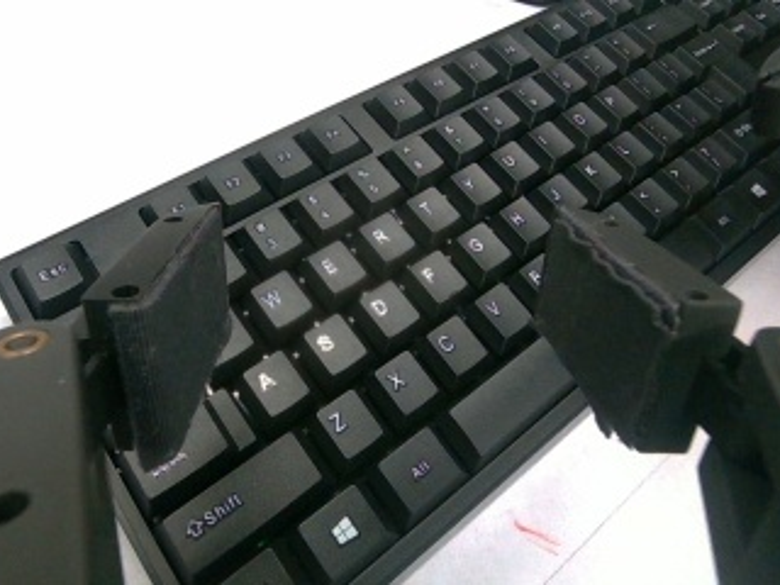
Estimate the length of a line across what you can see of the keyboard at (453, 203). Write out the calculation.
True span ≈ 13.2 cm
Edges: (395, 78), (560, 434)
Span in pixels = √((560 - 395)² + (434 - 78)²) = 392 px
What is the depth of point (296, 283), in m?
0.15
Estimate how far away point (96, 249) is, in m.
0.15
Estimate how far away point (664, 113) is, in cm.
20.2
